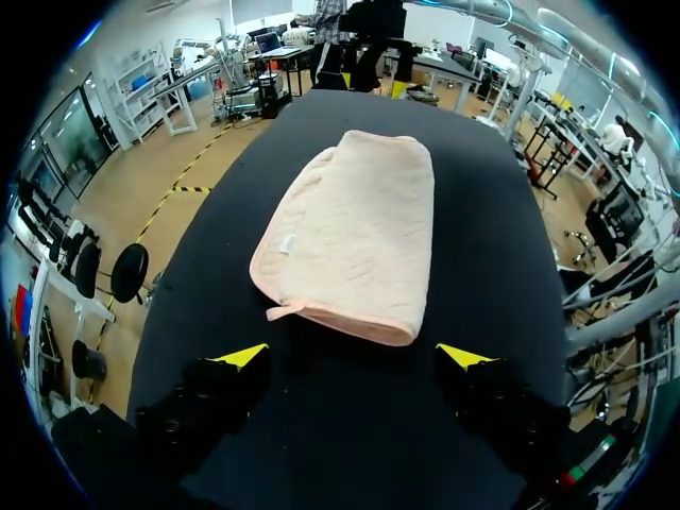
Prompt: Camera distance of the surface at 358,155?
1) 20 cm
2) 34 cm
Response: 2)

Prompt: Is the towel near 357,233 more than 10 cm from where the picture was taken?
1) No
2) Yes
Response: 2)

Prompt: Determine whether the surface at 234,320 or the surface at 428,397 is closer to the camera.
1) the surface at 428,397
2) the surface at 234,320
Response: 1)

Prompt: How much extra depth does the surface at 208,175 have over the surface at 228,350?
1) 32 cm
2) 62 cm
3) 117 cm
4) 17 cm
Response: 3)

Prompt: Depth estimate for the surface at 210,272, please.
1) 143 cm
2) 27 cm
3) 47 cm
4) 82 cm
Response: 2)

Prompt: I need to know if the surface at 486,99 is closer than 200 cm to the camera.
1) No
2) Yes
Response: 1)

